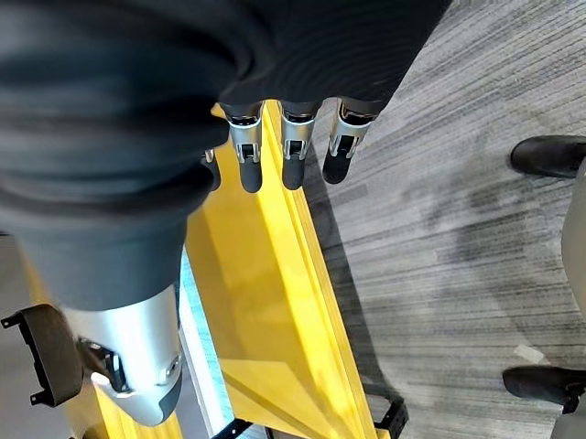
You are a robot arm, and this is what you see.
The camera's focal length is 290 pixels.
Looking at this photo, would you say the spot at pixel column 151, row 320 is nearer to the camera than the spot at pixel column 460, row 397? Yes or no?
Yes.
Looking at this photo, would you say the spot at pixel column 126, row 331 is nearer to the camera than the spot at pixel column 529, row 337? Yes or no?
Yes.
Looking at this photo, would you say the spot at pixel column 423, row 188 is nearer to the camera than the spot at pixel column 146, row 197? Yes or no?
No.
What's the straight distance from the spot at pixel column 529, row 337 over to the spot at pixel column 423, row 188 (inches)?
12.7 inches.
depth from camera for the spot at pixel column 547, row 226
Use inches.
18.6 inches.
